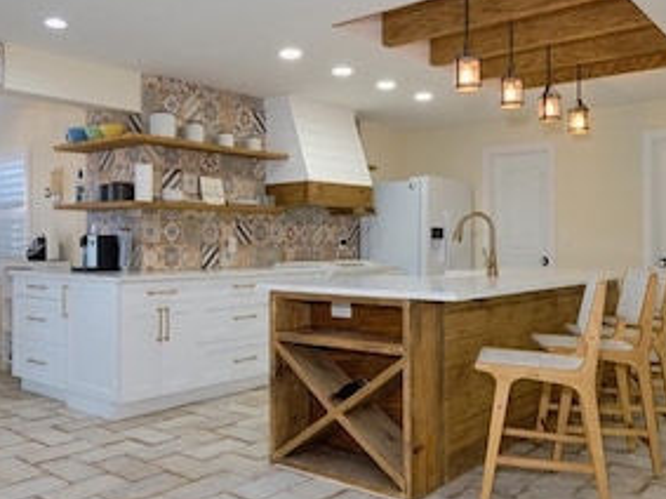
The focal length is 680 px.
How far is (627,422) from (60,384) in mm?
3723

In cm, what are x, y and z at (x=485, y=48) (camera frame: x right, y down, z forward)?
(106, -142, 478)

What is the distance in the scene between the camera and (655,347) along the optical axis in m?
4.03

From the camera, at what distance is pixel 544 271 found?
4709 millimetres

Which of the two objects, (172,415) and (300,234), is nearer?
(172,415)

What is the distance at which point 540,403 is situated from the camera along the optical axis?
4.03m

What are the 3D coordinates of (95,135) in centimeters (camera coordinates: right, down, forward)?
(-185, -89, 510)

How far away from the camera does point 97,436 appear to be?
4.04 meters

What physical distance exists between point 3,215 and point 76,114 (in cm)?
161

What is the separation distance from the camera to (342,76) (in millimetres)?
5328

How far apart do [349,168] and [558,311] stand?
2645 millimetres

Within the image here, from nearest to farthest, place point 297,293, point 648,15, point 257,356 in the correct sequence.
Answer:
1. point 297,293
2. point 648,15
3. point 257,356

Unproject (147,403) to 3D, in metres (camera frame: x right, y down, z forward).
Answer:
(-1.28, 1.05, 4.61)

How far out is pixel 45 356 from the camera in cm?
498

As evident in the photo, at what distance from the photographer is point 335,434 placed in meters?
3.71

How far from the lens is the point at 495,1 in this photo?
390 centimetres

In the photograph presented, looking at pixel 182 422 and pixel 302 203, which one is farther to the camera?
pixel 302 203

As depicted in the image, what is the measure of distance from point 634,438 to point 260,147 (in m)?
3.54

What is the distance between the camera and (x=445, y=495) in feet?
10.4

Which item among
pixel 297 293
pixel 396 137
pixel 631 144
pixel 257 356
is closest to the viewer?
pixel 297 293

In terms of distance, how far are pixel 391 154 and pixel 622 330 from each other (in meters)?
4.59

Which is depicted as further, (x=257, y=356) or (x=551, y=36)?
(x=257, y=356)

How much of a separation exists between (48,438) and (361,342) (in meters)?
2.11
